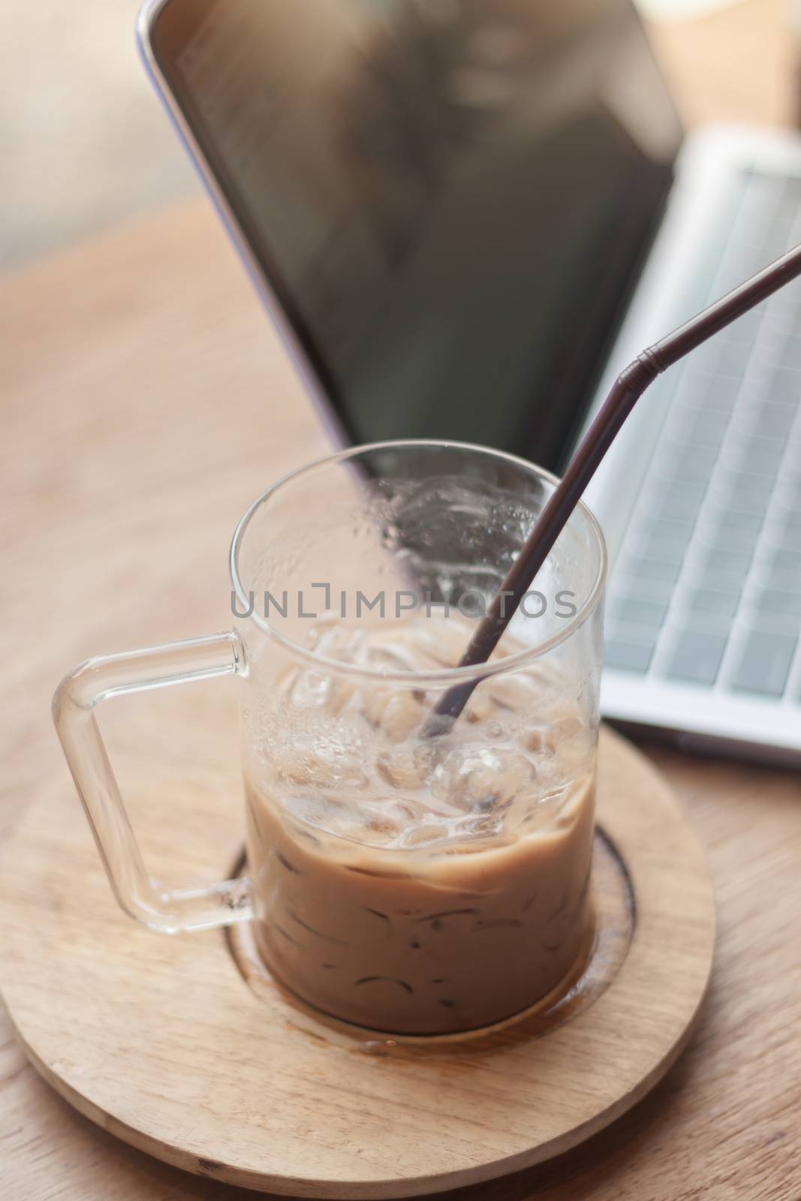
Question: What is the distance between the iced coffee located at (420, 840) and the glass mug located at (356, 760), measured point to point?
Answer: 2 cm.

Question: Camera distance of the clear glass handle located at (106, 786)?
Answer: 42 cm.

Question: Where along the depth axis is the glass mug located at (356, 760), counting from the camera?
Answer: 41 cm.

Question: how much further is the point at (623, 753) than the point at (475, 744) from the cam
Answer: 8 cm.

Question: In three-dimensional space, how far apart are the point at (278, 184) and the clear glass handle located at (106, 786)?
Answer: 16 cm.

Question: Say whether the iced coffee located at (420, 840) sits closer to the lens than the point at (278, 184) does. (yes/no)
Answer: Yes.

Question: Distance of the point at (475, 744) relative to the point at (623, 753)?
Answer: 9 cm.

